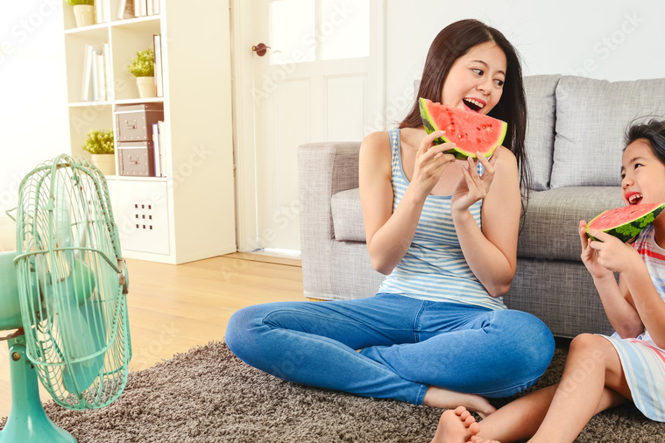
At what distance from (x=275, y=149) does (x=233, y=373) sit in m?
2.39

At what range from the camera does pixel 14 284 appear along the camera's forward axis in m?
1.04

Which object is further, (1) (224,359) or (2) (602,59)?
(2) (602,59)

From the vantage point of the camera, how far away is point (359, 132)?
357 cm

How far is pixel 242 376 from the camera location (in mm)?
1631

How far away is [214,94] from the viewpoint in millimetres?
3712

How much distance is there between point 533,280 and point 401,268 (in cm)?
62

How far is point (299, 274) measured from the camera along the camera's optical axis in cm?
322

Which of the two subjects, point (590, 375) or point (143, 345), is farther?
point (143, 345)

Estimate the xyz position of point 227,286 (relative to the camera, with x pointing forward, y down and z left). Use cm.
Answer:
(292, 33, 53)

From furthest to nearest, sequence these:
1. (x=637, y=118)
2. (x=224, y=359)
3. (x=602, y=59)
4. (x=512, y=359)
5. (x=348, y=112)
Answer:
(x=348, y=112) > (x=602, y=59) > (x=637, y=118) > (x=224, y=359) > (x=512, y=359)

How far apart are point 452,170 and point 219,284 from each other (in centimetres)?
168

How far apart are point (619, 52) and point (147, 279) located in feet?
8.65

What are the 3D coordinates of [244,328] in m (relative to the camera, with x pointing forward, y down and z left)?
(1.47, 0.27, 0.22)

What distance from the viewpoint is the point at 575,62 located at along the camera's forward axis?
9.43 ft

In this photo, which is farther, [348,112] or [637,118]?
[348,112]

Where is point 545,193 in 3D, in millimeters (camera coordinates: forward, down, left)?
(2097, -104, -783)

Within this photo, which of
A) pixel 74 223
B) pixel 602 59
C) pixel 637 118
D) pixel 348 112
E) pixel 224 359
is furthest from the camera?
pixel 348 112

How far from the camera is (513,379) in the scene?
1.29 m

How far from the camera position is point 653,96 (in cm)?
233

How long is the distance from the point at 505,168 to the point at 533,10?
183 centimetres

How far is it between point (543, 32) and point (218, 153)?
6.75ft

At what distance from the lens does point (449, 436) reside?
1040 mm
